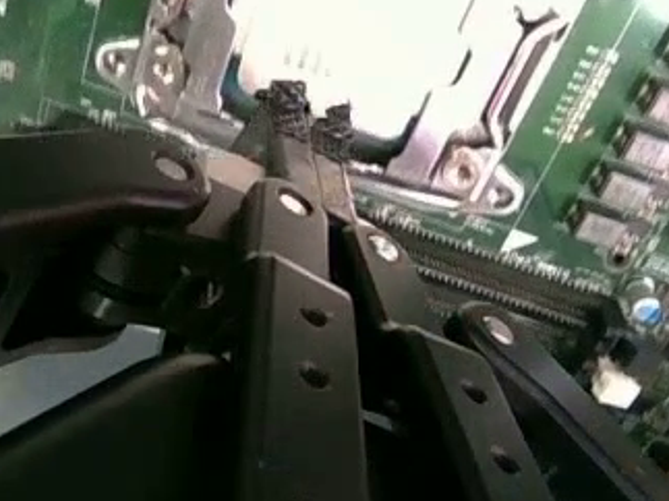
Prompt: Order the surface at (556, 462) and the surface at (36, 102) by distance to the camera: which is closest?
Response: The surface at (556, 462), by the look of it.

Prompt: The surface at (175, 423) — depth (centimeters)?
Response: The surface at (175, 423) sits about 7.8 centimeters away.

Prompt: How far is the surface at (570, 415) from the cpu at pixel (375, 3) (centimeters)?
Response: About 9.2 centimeters.

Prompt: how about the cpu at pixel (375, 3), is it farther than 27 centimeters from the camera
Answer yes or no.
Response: No

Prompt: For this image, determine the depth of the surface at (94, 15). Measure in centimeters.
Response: The depth is 17.8 centimeters.

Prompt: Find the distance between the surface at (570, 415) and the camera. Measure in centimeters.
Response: Estimated at 11.2 centimeters.

